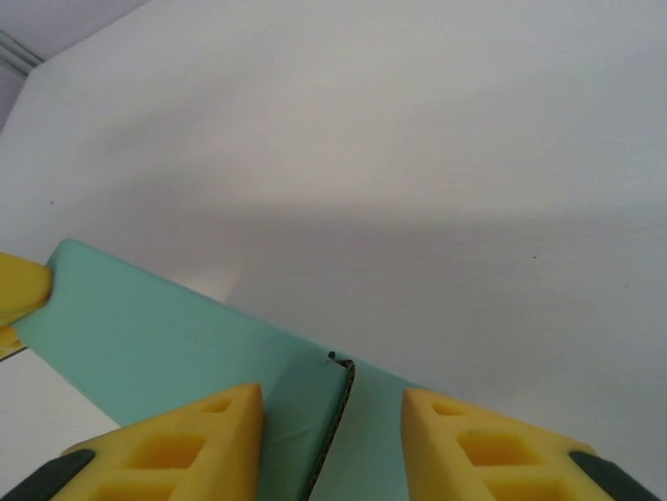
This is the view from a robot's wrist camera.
Question: Point 480,363 — depth?
[A] 166 millimetres
[B] 45 millimetres
[C] 86 millimetres
[D] 318 millimetres
Answer: [A] 166 millimetres

Question: The box at 157,334 — depth?
[A] 38 millimetres
[B] 131 millimetres
[C] 70 millimetres
[D] 20 millimetres
Answer: [B] 131 millimetres

Question: Point 394,172 — depth?
[A] 223 millimetres
[B] 54 millimetres
[C] 109 millimetres
[D] 454 millimetres
Answer: [A] 223 millimetres

